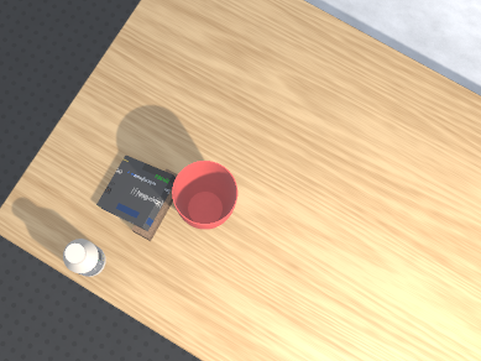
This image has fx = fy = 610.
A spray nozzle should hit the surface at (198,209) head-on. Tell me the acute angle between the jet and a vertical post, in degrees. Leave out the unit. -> 0
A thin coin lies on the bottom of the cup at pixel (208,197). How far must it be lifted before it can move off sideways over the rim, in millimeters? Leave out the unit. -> 133
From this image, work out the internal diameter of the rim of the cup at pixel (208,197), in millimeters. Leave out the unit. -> 95
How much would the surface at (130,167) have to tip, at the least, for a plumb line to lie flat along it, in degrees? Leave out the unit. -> 64
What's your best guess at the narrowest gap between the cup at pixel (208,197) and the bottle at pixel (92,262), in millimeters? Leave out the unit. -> 139
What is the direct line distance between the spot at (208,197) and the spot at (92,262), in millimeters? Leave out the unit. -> 231
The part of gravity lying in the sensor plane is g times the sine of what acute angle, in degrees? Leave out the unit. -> 13
